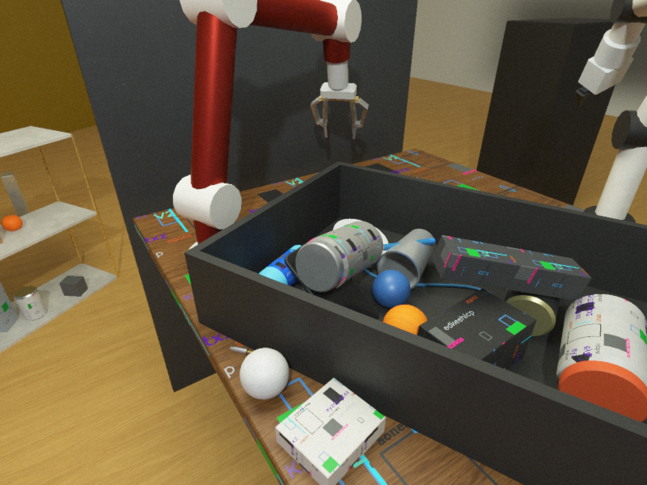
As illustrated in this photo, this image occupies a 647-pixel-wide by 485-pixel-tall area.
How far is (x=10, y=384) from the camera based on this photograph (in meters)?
1.255

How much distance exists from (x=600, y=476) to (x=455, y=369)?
5.51 inches

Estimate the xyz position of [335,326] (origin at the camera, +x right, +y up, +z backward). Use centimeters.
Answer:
(1.3, -9.0, -43.2)

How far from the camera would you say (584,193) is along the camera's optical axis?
2479mm

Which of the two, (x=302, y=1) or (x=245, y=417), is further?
(x=302, y=1)

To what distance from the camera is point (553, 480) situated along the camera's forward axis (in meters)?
0.368

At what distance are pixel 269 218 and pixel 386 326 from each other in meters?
0.306

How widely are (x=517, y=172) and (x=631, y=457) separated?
1797 millimetres

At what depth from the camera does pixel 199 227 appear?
64.4cm

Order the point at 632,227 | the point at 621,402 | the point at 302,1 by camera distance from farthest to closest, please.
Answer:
1. the point at 302,1
2. the point at 632,227
3. the point at 621,402

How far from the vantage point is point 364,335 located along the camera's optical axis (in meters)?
0.414

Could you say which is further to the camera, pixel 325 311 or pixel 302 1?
pixel 302 1

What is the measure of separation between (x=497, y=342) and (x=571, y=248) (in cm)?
28.8

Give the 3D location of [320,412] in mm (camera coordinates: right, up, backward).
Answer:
(-3, -180, -428)

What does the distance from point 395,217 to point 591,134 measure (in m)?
1.762

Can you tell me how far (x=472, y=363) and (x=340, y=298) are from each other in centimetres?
22.8

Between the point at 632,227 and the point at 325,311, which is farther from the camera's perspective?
the point at 632,227

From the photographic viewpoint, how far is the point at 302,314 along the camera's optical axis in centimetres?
45.2

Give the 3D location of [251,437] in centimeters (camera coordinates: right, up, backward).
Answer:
(-19.5, -53.1, -110.2)

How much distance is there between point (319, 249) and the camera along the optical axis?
0.507m

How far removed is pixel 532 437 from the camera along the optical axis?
14.11 inches

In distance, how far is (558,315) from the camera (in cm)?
59.3

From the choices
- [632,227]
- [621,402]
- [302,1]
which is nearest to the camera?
[621,402]
